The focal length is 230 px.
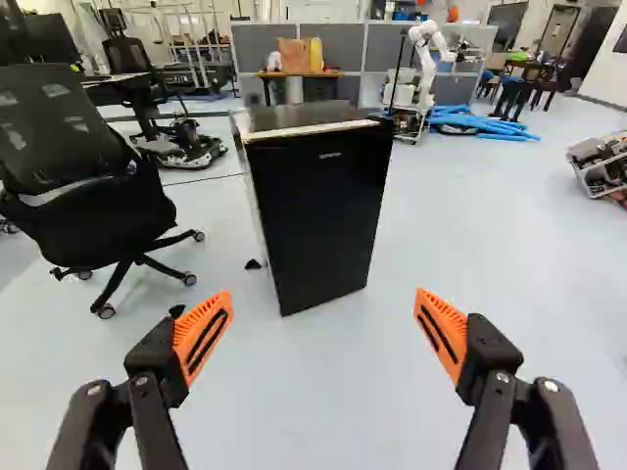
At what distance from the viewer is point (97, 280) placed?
131.2 centimetres

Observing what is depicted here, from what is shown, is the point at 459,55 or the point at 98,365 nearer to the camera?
the point at 98,365

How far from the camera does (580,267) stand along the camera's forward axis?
1.365m

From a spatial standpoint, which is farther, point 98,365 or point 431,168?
point 431,168

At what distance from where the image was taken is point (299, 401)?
85.6 cm

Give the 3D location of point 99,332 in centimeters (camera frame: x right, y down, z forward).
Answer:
(-104.0, 41.0, 106.8)

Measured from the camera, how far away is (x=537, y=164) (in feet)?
8.253

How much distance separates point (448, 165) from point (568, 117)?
155.68 inches

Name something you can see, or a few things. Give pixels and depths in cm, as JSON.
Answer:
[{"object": "fridge", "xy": [318, 210], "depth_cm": 80.0}]

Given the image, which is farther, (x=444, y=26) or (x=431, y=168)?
(x=444, y=26)

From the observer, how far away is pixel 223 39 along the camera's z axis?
20.330ft

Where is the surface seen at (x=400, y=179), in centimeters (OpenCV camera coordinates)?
(73.6, -61.7, 222.7)

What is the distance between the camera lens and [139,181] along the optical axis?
105.3 cm

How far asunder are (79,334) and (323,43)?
357.7 cm

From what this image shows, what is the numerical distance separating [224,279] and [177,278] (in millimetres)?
232

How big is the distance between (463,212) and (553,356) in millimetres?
1097

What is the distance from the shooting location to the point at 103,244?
857 mm

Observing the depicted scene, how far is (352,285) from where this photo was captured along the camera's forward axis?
1.180 meters
